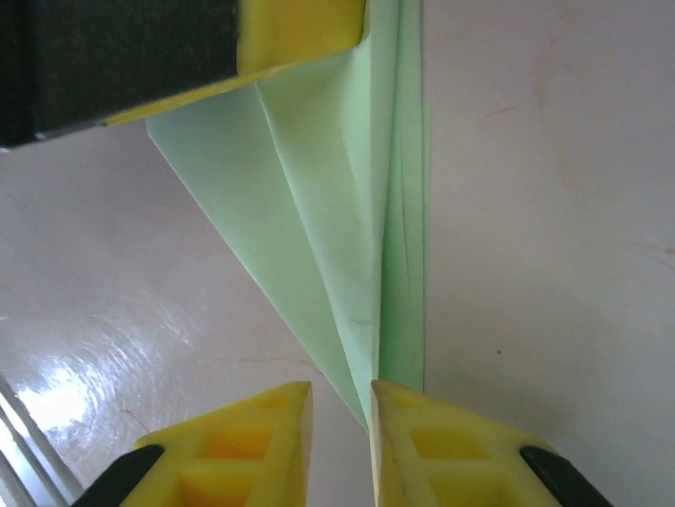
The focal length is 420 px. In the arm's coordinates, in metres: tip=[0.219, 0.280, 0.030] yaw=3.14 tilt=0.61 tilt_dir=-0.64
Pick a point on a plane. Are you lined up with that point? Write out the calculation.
Plane: pixel (338, 233)
Going straight down, the gripper lands at: (373, 374)
Error right in the image ~ -0.011 m
Error up in the image ~ 0.037 m
Image right, in the arm's axes = (cos(yaw), sin(yaw)) = (cos(3.14), sin(3.14)) = (-1.000, 0.002)
Image up, in the arm's axes = (-sin(yaw), cos(yaw)) = (-0.002, -1.000)
Move = error right * image right + error up * image up = -0.011 * (-1.000, 0.002) + 0.037 * (-0.002, -1.000) = (0.011, -0.037) m
New position = tip + move = (0.219, 0.280) + (0.011, -0.037) = (0.230, 0.243) m
Distance to move = sqrt(0.011**2 + (-0.037)**2) = 0.039 m
Lined up (within 0.02 m)? 0.039 >= 0.02, so no
